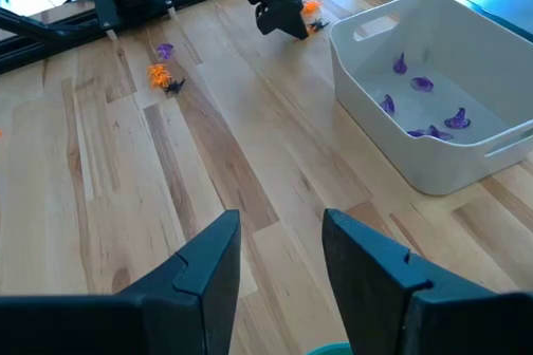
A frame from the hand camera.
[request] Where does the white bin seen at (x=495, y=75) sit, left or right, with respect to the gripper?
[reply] right
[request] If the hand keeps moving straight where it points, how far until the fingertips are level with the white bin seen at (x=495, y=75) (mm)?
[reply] 251 mm
